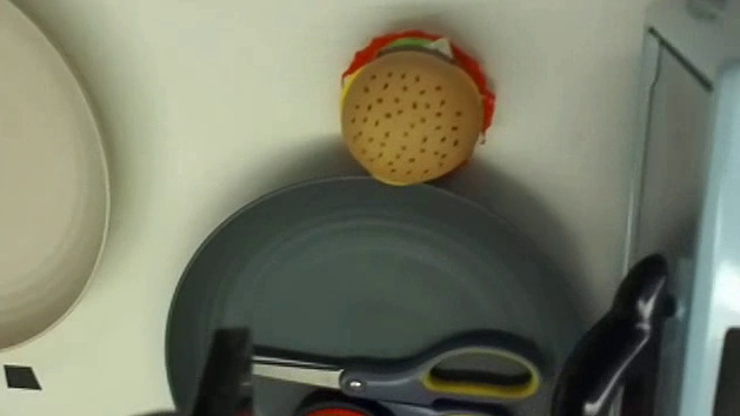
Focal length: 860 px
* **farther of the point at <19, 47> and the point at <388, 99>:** The point at <19, 47>.
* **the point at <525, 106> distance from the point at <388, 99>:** 3.5 in.
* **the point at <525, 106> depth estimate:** 18.2 in.
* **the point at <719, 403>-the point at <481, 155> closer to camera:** The point at <719, 403>.
